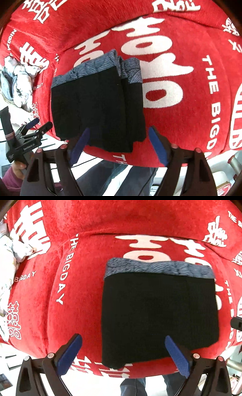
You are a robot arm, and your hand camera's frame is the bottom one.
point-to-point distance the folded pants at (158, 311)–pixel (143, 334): 4.5 cm
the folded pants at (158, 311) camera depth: 15.8 cm
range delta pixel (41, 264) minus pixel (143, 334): 15.7 cm
